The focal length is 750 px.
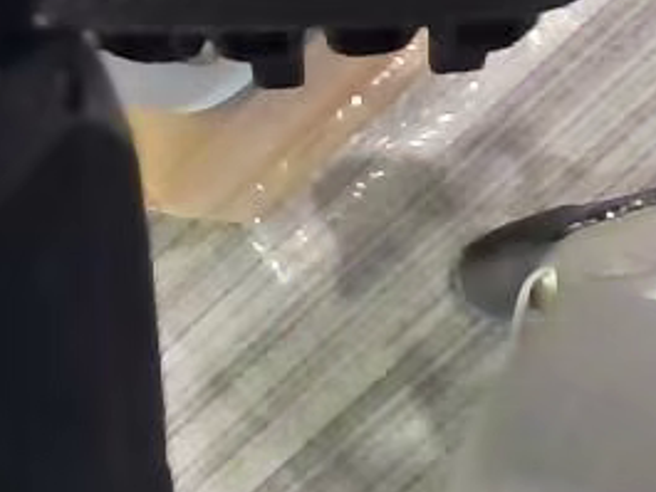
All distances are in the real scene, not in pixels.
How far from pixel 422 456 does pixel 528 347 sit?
0.45m

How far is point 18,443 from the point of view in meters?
0.05

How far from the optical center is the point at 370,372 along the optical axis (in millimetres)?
604

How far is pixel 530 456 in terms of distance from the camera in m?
0.12

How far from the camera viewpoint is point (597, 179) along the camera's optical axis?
0.57 m

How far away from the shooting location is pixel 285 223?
616 mm

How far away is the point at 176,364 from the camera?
636 mm

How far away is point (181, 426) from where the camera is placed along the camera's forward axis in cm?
63.7

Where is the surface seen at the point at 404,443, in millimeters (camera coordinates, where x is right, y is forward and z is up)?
(58, 601, -153)

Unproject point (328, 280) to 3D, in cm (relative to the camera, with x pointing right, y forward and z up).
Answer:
(-0.1, 61.0, -2.8)

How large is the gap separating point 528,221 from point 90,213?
529 millimetres

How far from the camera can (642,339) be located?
0.451 ft

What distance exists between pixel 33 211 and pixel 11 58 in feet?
0.04

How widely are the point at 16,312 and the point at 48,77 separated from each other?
0.02m

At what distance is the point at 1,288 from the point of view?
0.162ft

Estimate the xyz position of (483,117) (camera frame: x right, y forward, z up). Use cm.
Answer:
(11.9, 58.3, 9.9)
